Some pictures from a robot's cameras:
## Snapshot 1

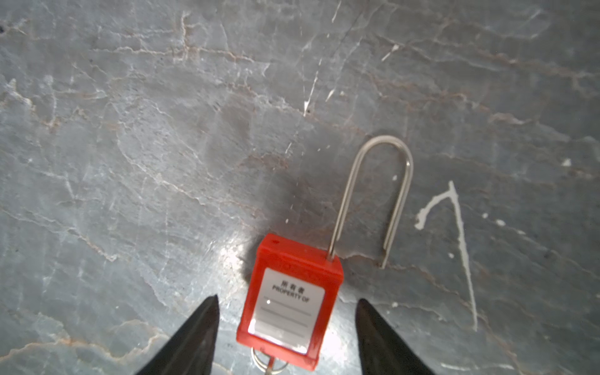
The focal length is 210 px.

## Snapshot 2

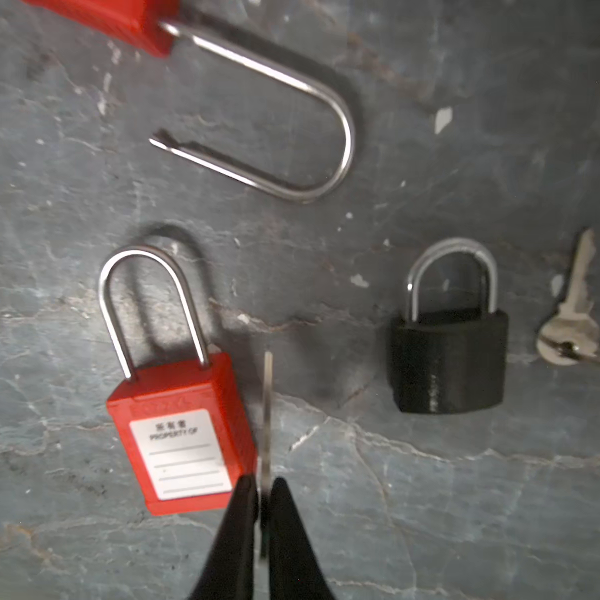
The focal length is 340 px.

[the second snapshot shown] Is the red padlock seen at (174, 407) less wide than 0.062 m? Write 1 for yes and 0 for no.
1
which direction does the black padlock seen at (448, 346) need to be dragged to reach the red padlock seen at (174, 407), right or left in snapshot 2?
Left.
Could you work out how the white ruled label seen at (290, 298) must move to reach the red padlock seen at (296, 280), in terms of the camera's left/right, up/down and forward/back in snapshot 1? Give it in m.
Right 0.003 m / up 0.008 m / back 0.001 m.
